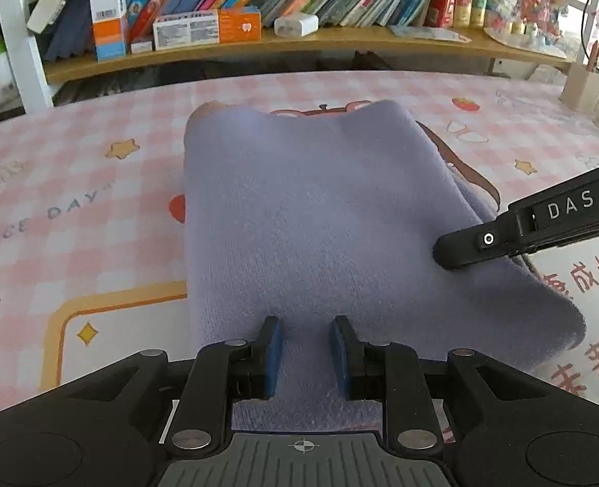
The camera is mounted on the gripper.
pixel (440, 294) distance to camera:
17 centimeters.
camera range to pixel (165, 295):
22 centimeters.
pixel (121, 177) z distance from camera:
31 centimeters.
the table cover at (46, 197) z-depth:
29 centimeters.
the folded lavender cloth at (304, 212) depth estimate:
19 centimeters.
